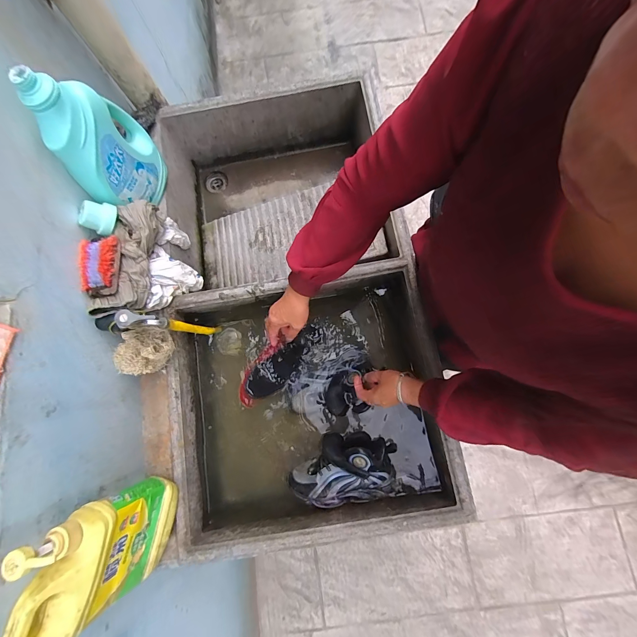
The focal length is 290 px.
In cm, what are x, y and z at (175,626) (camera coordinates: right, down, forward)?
(-30.5, 65.8, 62.1)

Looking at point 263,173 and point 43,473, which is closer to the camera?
point 43,473

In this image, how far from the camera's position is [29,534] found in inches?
14.80

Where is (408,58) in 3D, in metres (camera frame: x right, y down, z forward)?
(0.457, -1.320, 1.473)

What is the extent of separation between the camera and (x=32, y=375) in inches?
16.10

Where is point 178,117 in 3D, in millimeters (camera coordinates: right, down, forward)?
(-334, -481, 693)

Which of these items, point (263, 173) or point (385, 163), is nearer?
point (385, 163)

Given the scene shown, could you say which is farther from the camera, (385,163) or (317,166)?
(317,166)

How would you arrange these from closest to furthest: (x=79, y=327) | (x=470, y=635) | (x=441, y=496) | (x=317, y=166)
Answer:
(x=79, y=327) → (x=441, y=496) → (x=317, y=166) → (x=470, y=635)

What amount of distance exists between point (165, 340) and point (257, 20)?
1.995 metres

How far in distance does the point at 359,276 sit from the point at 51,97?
559mm

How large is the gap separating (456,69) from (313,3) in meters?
2.116

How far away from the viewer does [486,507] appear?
1125mm

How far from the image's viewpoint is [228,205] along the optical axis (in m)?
0.827

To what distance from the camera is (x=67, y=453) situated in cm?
44.4

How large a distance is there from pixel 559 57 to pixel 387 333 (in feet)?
1.715

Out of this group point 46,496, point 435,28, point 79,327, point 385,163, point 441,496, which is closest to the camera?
point 385,163

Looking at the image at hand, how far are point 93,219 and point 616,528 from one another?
1.880 m

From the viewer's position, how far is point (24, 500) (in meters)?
0.374

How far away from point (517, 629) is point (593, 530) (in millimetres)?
451

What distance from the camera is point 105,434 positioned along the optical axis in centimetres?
51.9

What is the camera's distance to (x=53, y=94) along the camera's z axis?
1.390ft

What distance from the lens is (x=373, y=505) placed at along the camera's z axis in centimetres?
55.9
